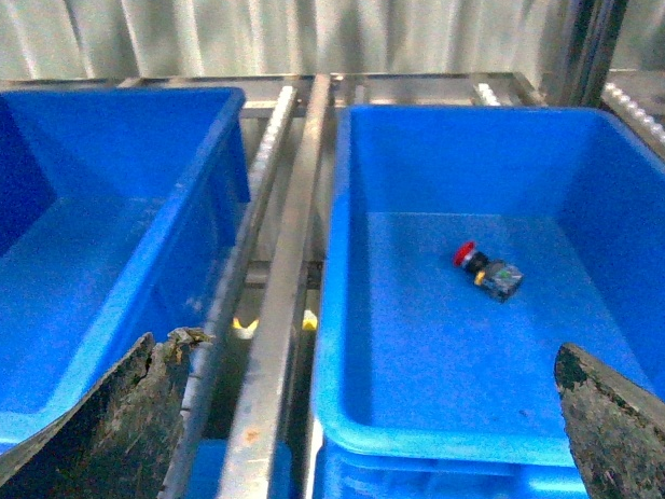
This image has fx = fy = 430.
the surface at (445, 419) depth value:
40.8 cm
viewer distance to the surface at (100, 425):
7.5 cm
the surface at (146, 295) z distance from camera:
33.1 cm
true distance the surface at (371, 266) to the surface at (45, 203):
53.8 cm
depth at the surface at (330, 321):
32.1 cm
